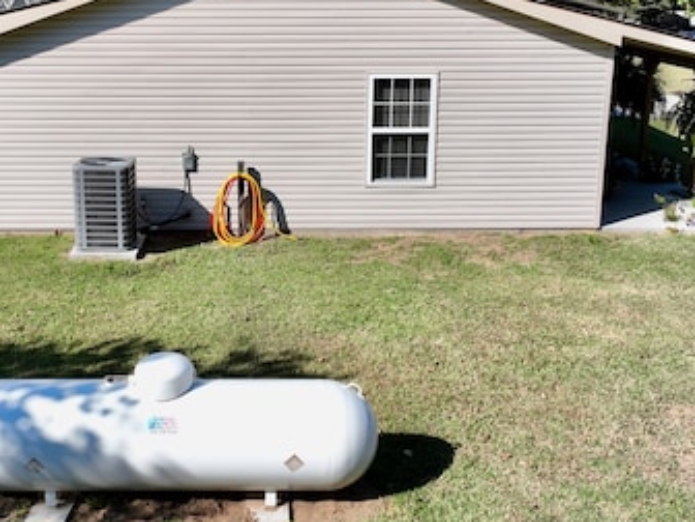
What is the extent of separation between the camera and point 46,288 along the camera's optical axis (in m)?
8.14

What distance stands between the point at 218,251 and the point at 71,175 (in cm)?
224

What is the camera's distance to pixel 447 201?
10.7m

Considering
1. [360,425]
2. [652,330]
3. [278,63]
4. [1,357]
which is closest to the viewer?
[360,425]

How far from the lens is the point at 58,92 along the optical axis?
9648 millimetres

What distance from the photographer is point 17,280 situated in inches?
328

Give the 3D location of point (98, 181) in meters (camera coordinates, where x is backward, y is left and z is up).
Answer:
(-9.07, 2.98, 0.95)

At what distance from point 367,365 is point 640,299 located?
347cm

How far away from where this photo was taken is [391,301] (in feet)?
26.9

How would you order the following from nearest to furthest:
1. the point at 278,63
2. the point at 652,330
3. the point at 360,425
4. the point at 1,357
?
the point at 360,425, the point at 1,357, the point at 652,330, the point at 278,63

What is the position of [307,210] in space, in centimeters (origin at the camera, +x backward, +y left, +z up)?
(-1049, 56, 69)

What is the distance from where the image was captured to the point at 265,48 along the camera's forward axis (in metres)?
9.85

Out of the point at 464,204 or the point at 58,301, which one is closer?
the point at 58,301

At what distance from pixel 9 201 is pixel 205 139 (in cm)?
273

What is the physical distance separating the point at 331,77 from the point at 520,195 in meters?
3.00

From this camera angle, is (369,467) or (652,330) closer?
(369,467)

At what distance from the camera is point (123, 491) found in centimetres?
475

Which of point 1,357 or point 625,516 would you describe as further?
point 1,357

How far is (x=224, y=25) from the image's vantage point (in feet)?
31.8

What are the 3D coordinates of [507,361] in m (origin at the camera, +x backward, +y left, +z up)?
(-6.98, -1.35, -0.84)

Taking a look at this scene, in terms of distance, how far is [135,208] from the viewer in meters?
9.53

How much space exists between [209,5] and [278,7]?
2.84ft

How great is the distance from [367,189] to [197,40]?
9.70ft
